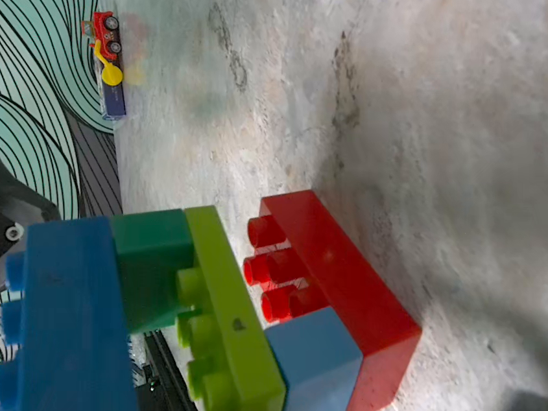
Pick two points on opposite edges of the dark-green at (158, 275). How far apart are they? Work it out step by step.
Actual size ≈ 3.2 cm
Opposite edges: (148, 212), (167, 326)
Apparent size = √((167 − 148)² + (326 − 212)²) = 116 px
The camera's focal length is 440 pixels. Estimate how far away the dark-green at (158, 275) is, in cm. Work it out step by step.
Distance = focal length × actual size ÷ apparent size = 440 × 3.2 ÷ 116 = 12.1 cm
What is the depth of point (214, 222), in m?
0.132
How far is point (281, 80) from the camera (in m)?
0.147
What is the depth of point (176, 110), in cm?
25.8
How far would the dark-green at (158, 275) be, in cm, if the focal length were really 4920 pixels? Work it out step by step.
Distance = focal length × actual size ÷ apparent size = 4920 × 3.2 ÷ 116 = 135.7 cm
